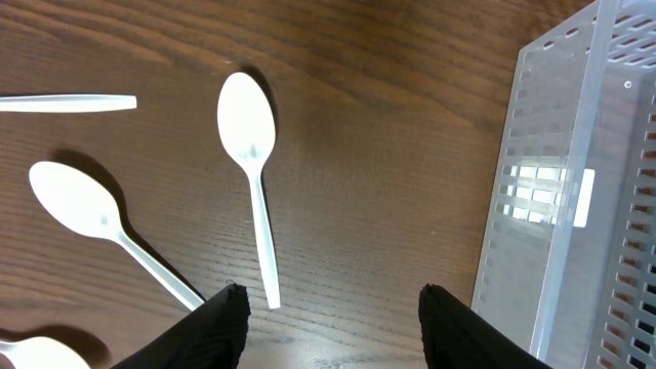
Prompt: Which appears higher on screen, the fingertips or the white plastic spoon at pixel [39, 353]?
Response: the fingertips

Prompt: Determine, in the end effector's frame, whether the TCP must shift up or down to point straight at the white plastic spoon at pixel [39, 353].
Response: down

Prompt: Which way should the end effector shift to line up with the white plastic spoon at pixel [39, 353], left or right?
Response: left

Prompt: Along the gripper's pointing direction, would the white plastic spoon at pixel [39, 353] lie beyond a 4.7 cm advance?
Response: yes

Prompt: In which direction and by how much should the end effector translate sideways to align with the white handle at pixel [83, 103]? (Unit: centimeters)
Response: 17 cm to the left

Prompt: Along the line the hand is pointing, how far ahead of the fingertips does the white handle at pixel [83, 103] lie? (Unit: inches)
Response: roughly 6 in

